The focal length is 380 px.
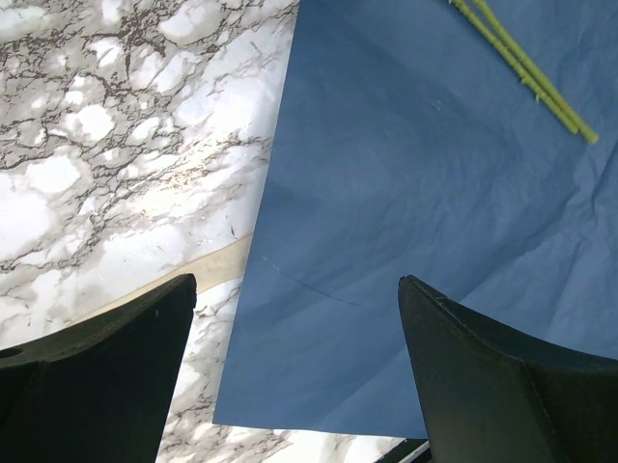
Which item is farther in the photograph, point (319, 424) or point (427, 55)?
point (319, 424)

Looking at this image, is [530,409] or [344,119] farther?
[344,119]

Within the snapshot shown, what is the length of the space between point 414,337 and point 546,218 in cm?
23.8

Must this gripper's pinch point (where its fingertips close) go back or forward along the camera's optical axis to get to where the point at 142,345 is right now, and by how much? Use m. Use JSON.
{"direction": "back", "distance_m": 0.045}

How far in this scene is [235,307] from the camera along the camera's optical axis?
28.8 centimetres

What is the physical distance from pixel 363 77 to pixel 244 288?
0.165 meters

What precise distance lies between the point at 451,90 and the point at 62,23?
25.6cm

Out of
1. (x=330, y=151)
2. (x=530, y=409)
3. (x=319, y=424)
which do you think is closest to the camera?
(x=530, y=409)

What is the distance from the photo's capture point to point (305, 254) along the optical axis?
0.263 m

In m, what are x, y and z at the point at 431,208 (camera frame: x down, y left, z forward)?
(-0.021, -0.090, 0.285)

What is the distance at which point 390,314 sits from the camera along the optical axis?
0.993ft

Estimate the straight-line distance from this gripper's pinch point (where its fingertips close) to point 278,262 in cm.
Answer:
11.1

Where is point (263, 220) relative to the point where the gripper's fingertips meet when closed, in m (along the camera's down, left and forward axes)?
(-0.029, 0.025, 0.097)

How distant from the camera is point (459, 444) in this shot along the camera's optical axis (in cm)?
9.1

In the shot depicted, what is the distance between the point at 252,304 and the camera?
0.266m

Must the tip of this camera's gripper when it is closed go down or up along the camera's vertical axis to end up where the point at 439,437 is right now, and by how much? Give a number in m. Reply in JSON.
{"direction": "down", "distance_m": 0.038}

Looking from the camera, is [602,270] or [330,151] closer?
[330,151]

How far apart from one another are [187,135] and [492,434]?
0.790 ft

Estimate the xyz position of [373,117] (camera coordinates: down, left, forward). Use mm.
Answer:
(-82, -43, 260)

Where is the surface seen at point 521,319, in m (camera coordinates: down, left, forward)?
(0.072, -0.182, 0.324)

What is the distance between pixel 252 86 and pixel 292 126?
0.043 m

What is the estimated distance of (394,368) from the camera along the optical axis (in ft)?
1.039

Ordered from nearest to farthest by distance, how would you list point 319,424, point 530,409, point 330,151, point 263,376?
point 530,409 → point 330,151 → point 263,376 → point 319,424

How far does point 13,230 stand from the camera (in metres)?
0.254

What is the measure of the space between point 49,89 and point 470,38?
0.281m

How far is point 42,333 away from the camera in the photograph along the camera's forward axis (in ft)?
0.898

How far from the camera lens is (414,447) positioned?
1.139 feet
